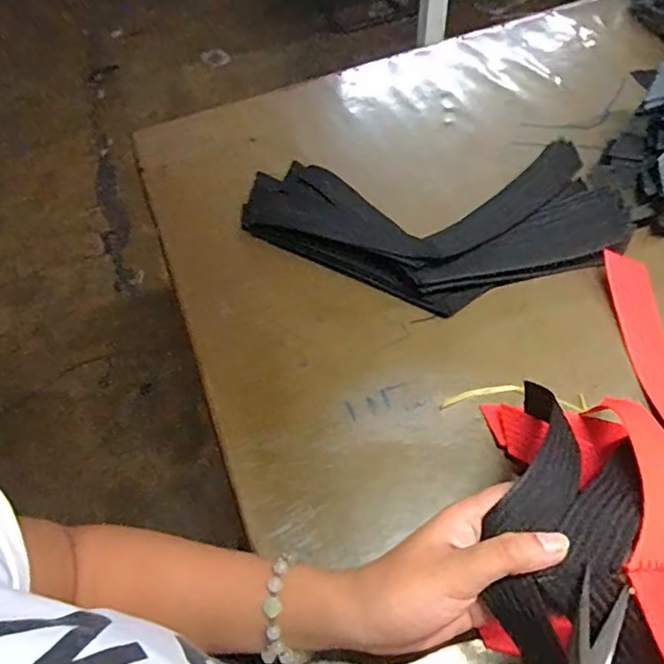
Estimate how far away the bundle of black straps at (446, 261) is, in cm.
54.0
